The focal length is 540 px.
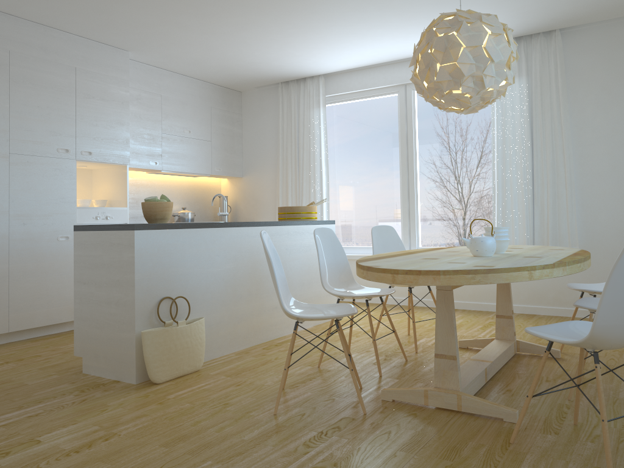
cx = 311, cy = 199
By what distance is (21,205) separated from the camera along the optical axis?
4.47 meters

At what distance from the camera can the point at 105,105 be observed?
520cm

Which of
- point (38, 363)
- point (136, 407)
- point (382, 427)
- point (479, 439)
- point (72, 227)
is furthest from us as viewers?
point (72, 227)

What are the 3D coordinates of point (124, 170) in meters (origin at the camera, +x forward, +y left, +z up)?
(5.43, 1.89, 0.29)

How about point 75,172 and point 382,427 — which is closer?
point 382,427

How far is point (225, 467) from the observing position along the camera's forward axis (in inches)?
81.8

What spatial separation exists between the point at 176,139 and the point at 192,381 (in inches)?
141

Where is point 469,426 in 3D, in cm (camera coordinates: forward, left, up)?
(244, -71, -102)

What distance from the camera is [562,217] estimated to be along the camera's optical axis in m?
5.04

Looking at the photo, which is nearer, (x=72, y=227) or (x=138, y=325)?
(x=138, y=325)

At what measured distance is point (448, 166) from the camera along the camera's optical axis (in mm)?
5801

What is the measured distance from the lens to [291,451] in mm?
2209

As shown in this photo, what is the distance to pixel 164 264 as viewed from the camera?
3410mm

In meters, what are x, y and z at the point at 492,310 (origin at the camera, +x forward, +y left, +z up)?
(5.42, -1.82, -1.11)

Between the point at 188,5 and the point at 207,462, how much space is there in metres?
3.47

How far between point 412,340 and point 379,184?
94.4 inches

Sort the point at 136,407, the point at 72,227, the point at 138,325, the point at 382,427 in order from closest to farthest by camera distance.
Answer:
the point at 382,427
the point at 136,407
the point at 138,325
the point at 72,227

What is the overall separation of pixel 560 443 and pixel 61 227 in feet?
13.7

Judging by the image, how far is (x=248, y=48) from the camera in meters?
5.45

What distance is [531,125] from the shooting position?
17.2 feet

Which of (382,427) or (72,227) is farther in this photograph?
(72,227)

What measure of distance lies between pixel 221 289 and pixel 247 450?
5.60 ft

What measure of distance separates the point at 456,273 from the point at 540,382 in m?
1.28
